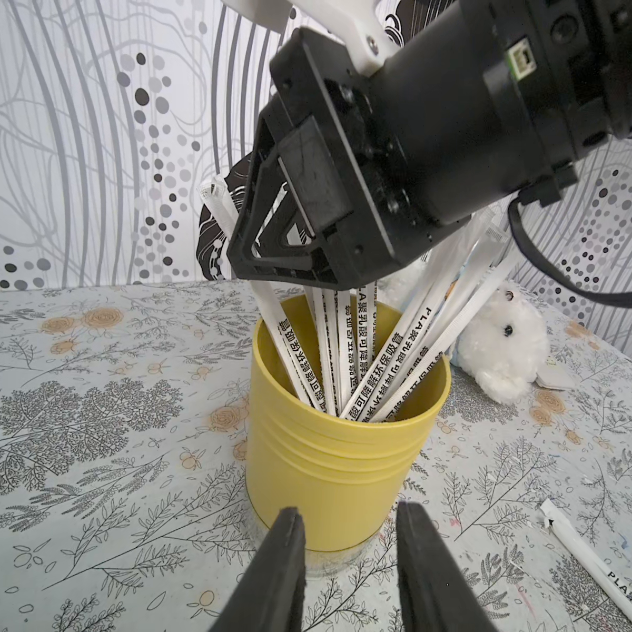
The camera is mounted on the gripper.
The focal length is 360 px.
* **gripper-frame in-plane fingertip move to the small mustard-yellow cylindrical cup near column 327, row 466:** 0.01 m left, 0.05 m down
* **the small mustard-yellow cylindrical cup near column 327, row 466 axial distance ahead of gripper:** 0.06 m
